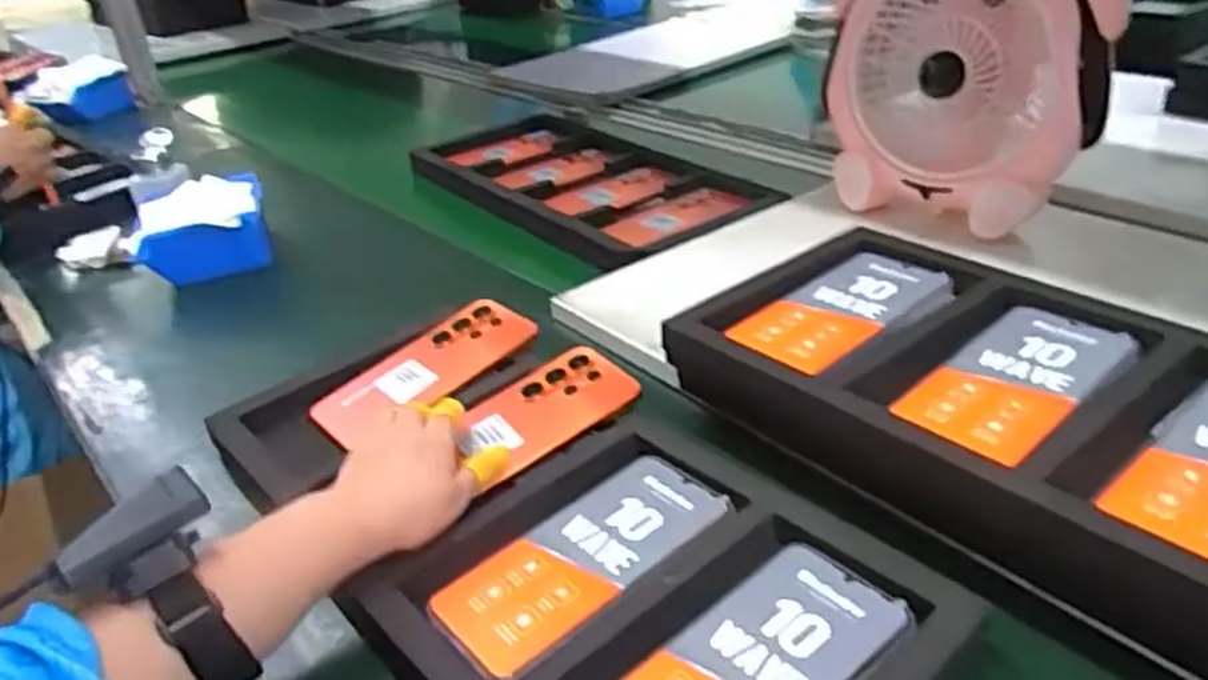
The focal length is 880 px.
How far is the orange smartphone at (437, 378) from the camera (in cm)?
67.7
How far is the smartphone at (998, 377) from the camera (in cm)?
51.4
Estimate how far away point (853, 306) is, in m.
0.597
